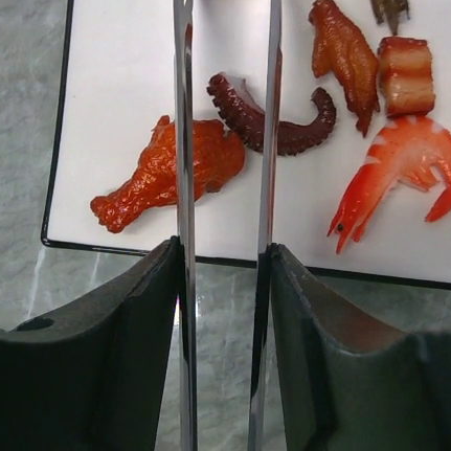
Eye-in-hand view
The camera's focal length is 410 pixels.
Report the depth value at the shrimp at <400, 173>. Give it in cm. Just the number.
18.5
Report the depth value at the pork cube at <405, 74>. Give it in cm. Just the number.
17.8
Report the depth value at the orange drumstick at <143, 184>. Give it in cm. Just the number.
18.0
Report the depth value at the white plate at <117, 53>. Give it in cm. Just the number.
19.8
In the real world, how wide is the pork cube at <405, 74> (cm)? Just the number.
2.2
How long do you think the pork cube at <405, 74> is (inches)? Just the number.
1.3
